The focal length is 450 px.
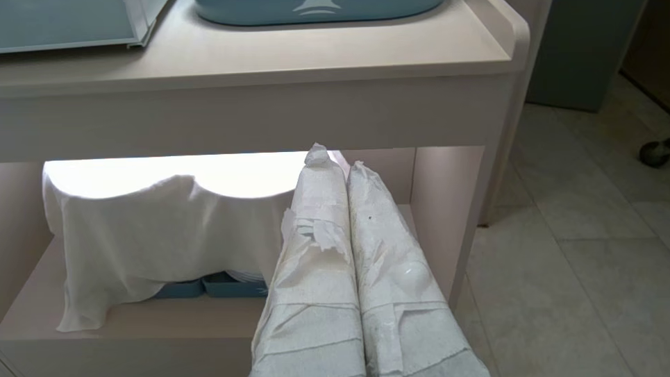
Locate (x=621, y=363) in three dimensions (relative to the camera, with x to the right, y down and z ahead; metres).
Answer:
(0.732, 0.449, 1.177)

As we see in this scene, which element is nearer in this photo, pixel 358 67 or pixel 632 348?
pixel 358 67

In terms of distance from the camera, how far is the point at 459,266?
0.664m

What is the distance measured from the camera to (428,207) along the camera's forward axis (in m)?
0.852

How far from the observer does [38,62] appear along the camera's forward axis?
49.2 centimetres

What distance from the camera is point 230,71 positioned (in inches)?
18.21

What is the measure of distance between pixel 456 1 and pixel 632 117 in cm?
178.0

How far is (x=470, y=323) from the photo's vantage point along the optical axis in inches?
49.37

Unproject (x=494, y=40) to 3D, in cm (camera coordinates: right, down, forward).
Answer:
(16.8, -15.7, 49.8)

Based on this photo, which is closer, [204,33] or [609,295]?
[204,33]

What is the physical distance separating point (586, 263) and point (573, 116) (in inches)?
32.55

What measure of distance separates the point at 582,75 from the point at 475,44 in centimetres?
178.2

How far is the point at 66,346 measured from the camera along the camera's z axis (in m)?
0.790

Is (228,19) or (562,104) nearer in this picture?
(228,19)

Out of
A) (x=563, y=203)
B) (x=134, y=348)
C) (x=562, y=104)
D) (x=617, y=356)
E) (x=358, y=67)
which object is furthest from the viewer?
(x=562, y=104)

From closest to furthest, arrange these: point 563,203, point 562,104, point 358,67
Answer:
1. point 358,67
2. point 563,203
3. point 562,104

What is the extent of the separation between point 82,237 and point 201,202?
0.743 ft

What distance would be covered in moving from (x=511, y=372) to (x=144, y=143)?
1.059m

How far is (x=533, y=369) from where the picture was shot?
1.160 m

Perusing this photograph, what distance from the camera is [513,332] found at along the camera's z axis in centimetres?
123.7

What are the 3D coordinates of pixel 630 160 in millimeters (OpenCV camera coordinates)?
(1122, -103, 1791)

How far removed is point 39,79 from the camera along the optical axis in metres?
0.462

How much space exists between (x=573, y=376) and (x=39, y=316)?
4.039 ft
